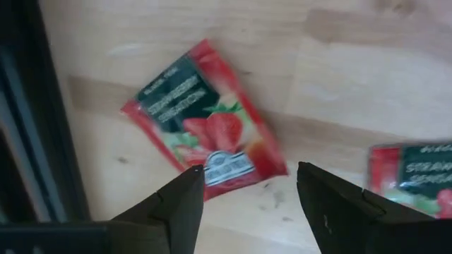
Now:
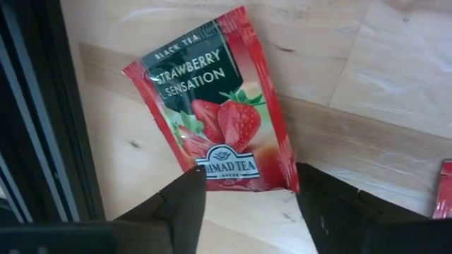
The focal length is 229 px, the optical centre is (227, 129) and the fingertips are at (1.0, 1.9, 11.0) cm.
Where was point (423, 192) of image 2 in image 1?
[361, 173]
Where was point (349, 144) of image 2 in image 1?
[302, 141]
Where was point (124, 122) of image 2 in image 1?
[111, 141]
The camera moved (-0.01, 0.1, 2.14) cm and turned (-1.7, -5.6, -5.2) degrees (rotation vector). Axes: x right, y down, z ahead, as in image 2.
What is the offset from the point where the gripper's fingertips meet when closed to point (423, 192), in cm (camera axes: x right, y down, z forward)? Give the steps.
Same point in image 1: (361, 173)
Lens distortion: small
Corrected for the turn = (361, 173) rotated by (1.7, 5.6, 5.2) degrees = (387, 182)
Shift in x = 387 - 423 = -36 px
Pixels from centre = 387 - 227 = 160 px
Depth = (focal length * move right - pixels from centre * move ahead) / shift = (229 * (-0.01) - 160 * 2.14) / (-36) = (-2.29 - 342.4) / (-36) = -344.69 / (-36) = 9.6 cm
Right of the camera = (x - centre x) * depth / focal length = (423 - 227) * 9.6 / 229 = 8.2 cm
Down from the camera = (y - centre y) * depth / focal length = (192 - 129) * 9.6 / 229 = 2.6 cm
Offset = (right, down, depth) - fingertips = (8.2, 2.6, 9.6) - (1.0, 1.9, 11.0) = (7.2, 0.7, -1.4) cm
Between the fingers? no
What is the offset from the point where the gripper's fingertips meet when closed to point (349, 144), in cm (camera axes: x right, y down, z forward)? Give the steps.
Same point in image 1: (302, 141)
Lens distortion: small
Corrected for the turn = (302, 141) rotated by (1.7, 5.6, 5.2) degrees = (326, 143)
Shift in x = 326 - 349 = -23 px
Pixels from centre = 326 - 227 = 99 px
Depth = (focal length * move right - pixels from centre * move ahead) / shift = (229 * (-0.01) - 99 * 2.14) / (-23) = (-2.29 - 211.86) / (-23) = -214.15 / (-23) = 9.3 cm
Right of the camera = (x - centre x) * depth / focal length = (349 - 227) * 9.3 / 229 = 5.0 cm
Down from the camera = (y - centre y) * depth / focal length = (144 - 129) * 9.3 / 229 = 0.6 cm
Offset = (right, down, depth) - fingertips = (5.0, 0.6, 9.3) - (1.0, 1.9, 11.0) = (4.0, -1.3, -1.7) cm
Between the fingers? maybe
